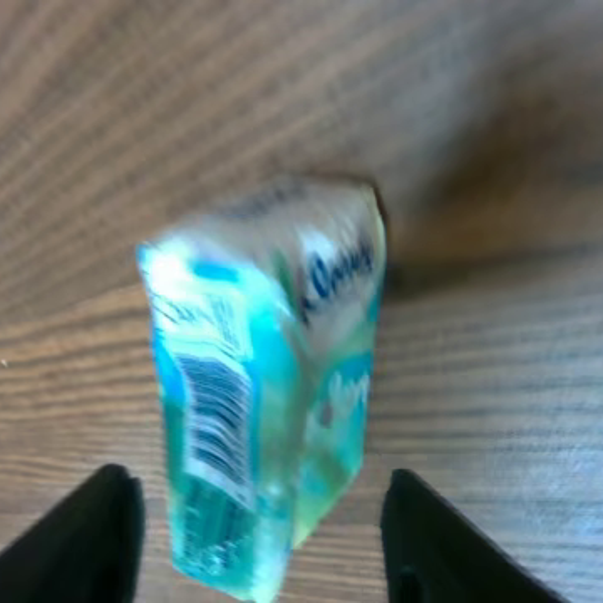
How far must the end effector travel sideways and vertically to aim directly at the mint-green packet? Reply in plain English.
That's 0.1 inches to the right and 1.7 inches up.
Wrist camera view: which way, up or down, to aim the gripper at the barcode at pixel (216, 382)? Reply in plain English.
Up.
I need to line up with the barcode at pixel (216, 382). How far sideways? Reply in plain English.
Roughly 0.2 inches to the left for the barcode at pixel (216, 382).
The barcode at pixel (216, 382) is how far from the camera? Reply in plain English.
3.2 inches or so.
